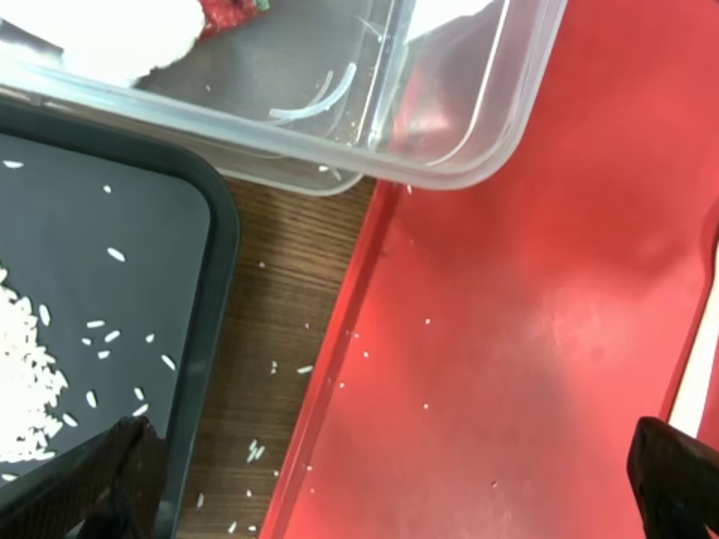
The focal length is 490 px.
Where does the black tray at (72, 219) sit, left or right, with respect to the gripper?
left
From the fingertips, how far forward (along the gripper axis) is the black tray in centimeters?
8.9
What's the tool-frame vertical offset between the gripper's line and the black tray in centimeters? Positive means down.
-1.4
